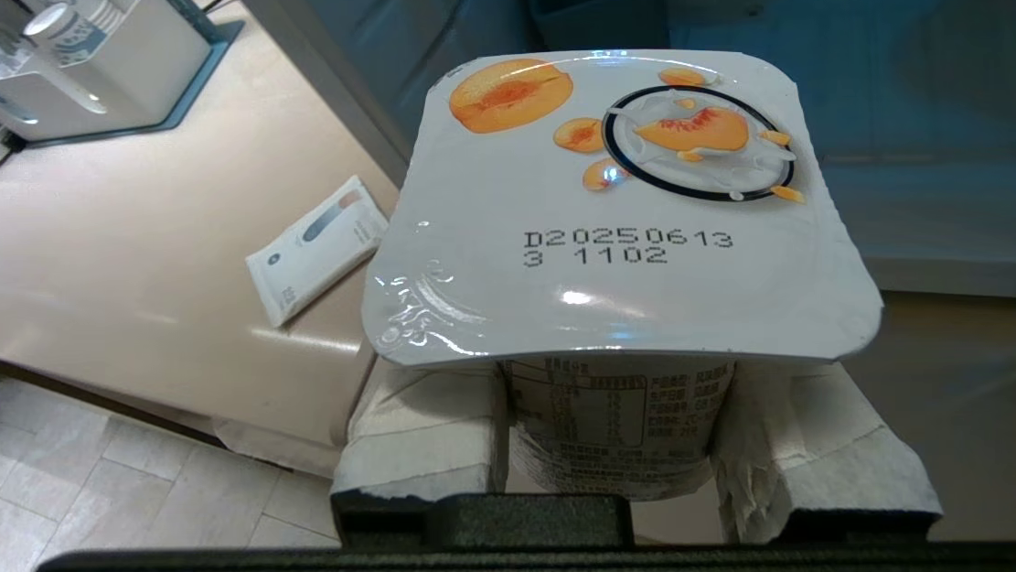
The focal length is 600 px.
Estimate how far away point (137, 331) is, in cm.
52.4
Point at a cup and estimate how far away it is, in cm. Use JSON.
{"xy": [62, 30], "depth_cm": 64.1}
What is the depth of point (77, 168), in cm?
73.5
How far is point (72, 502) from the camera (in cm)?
167.5
